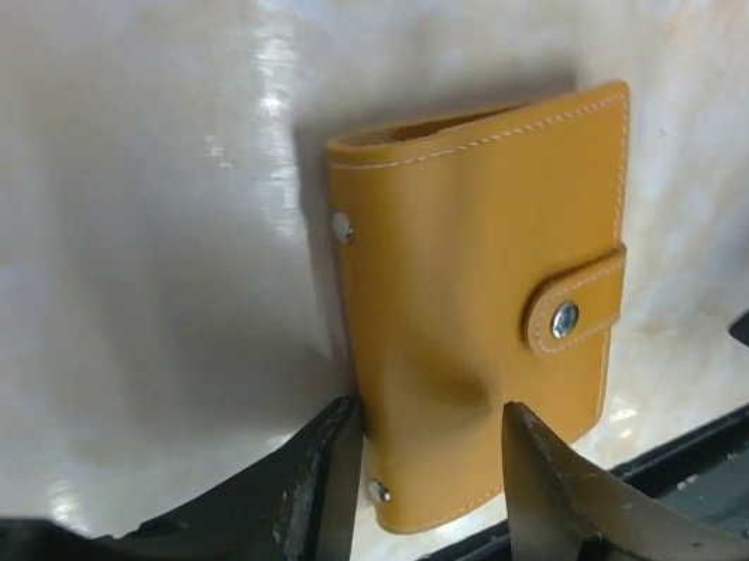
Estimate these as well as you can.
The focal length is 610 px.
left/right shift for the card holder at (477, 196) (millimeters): right by 10
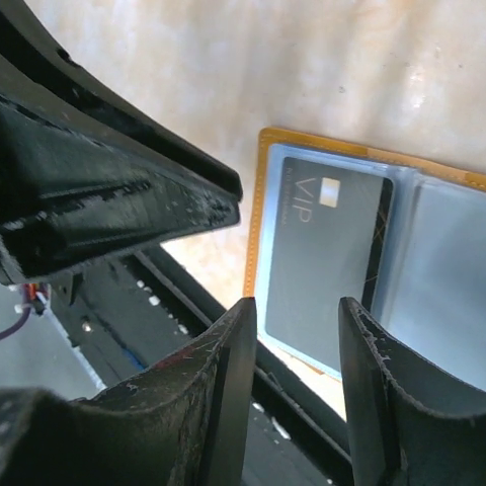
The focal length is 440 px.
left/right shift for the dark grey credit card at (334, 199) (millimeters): right by 14
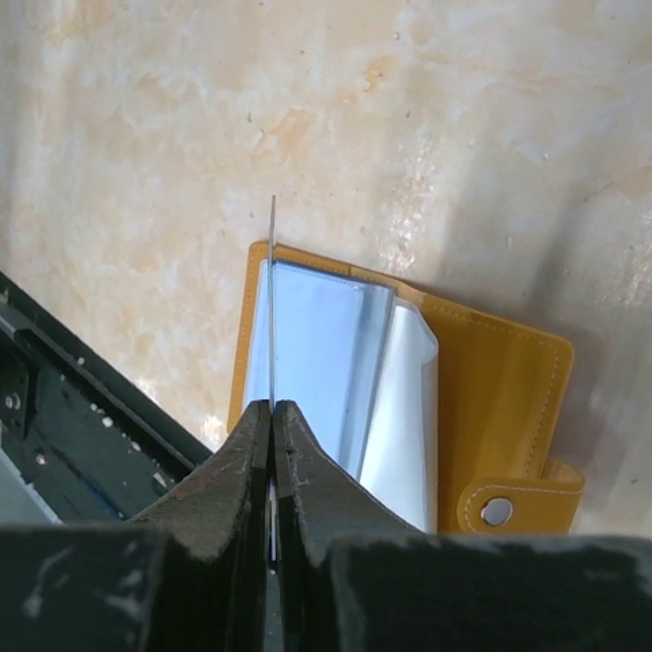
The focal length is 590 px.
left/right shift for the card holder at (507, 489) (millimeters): right by 67
